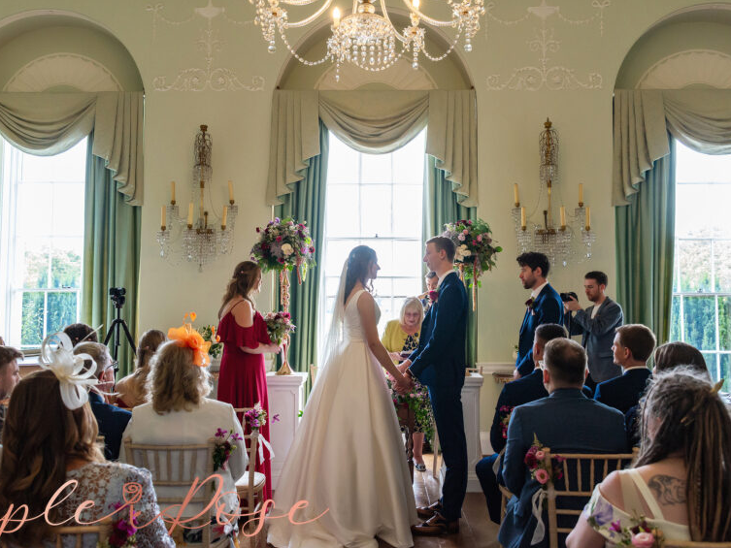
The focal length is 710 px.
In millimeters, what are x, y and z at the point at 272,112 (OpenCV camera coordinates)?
(-860, -1496, 6508)

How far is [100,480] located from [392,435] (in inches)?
91.9

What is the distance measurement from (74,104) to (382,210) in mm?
3108

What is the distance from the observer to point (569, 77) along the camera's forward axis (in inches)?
254

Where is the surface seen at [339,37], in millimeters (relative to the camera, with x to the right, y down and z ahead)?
(-149, -1341, 3989)

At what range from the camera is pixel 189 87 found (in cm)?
651

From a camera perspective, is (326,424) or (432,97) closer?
(326,424)

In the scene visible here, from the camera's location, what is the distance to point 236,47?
653cm

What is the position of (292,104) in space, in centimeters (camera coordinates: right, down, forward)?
(-68, -158, 654)

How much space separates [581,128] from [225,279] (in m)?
3.50

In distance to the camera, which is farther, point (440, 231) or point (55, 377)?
point (440, 231)

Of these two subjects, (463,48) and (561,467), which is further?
(463,48)

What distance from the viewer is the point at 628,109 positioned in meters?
6.47

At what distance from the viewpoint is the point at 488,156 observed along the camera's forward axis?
6.44 meters

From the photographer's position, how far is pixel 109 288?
657cm

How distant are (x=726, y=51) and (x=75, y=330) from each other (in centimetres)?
626

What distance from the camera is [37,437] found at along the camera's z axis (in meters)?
1.88

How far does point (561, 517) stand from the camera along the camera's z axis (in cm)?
284

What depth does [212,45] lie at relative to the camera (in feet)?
21.4

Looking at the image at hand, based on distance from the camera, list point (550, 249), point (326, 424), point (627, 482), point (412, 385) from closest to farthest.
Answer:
point (627, 482), point (326, 424), point (412, 385), point (550, 249)

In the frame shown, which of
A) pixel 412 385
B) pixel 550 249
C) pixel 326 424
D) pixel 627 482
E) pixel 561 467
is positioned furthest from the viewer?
pixel 550 249

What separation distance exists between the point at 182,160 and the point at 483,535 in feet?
13.6

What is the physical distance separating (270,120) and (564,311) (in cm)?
311
